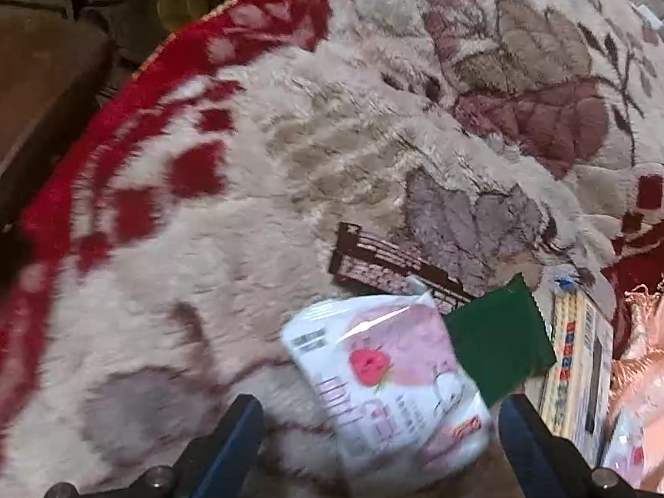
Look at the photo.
<question>Which way should the camera pan to bring the green packet @ <499, 342> to the centre of the view, right or left?</question>
<answer>right</answer>
<question>To slide the white-pink strawberry packet @ <391, 386> away from the green packet @ <499, 342>, which way should I push it, right or left, from the camera's view?</question>
<answer>left</answer>
